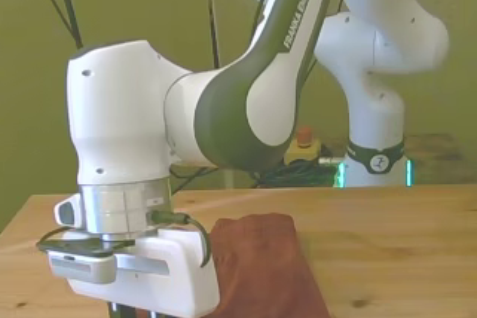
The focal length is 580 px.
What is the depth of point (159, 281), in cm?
54.3
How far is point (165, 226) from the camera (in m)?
0.544
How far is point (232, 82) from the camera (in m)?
0.516
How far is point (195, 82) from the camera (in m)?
0.559
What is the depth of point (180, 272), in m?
0.522
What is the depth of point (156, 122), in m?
0.542
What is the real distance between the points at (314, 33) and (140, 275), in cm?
29.7
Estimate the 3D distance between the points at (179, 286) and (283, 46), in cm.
24.4
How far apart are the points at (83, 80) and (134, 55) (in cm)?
5.0
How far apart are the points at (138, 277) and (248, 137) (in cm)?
17.3
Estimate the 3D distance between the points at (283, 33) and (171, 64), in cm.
11.7
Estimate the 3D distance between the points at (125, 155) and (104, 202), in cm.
4.8
